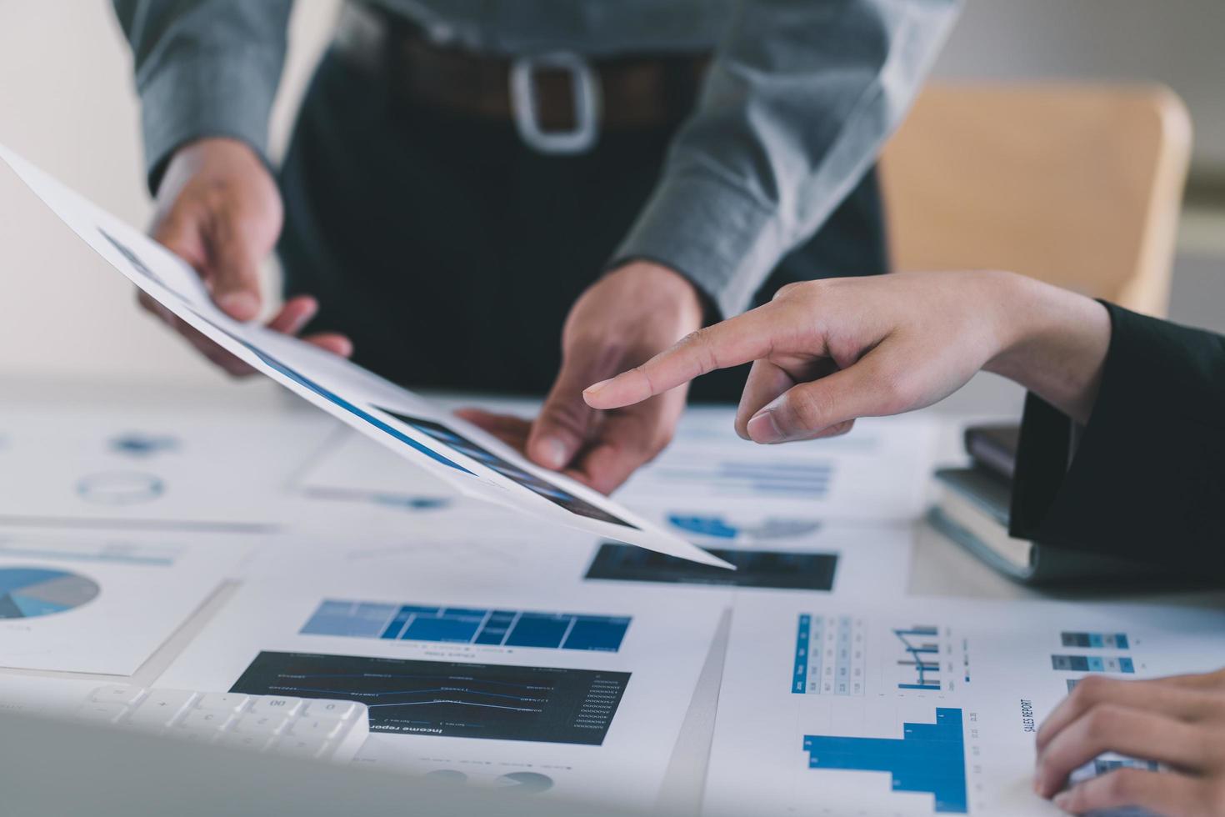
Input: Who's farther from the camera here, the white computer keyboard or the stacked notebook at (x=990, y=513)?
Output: The stacked notebook sits farther back.
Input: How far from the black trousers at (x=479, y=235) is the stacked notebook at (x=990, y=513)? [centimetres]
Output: Looks like 45.1 centimetres.
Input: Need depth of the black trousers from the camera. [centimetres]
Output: 128.3 centimetres from the camera.
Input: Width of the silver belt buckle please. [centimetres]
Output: Around 5.8 centimetres, I'd say.
